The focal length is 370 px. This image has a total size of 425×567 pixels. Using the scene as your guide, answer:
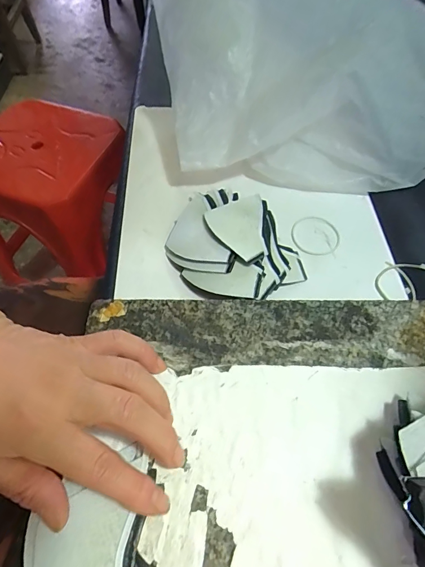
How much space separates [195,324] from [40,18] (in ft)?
8.836

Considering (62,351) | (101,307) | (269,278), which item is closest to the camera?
(62,351)

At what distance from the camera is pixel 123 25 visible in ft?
6.784

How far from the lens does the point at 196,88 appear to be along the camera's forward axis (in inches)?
14.95

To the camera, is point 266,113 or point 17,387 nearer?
point 17,387

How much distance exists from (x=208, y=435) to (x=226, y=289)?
116mm

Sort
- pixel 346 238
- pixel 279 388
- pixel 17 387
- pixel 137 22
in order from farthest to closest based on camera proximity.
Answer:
pixel 137 22 → pixel 346 238 → pixel 279 388 → pixel 17 387

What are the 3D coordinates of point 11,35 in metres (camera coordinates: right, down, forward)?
(-0.935, -1.153, 1.741)

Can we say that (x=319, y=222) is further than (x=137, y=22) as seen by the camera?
No

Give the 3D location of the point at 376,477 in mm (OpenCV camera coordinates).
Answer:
(102, 120, 232)

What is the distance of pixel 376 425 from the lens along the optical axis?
24.7 cm

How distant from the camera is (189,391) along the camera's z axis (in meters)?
0.258

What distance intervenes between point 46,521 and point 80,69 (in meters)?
2.165

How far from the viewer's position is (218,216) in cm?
34.7

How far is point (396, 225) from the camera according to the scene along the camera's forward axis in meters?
0.393

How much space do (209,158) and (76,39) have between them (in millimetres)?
2230

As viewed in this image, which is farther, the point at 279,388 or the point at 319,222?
the point at 319,222

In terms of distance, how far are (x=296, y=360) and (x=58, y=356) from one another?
160 mm

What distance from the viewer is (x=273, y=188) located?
40.7 cm

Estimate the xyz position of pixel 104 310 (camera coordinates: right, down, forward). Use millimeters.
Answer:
(-84, 21, 290)

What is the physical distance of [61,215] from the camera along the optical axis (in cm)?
73.5

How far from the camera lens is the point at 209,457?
0.237m

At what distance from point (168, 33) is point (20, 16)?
2.144 m
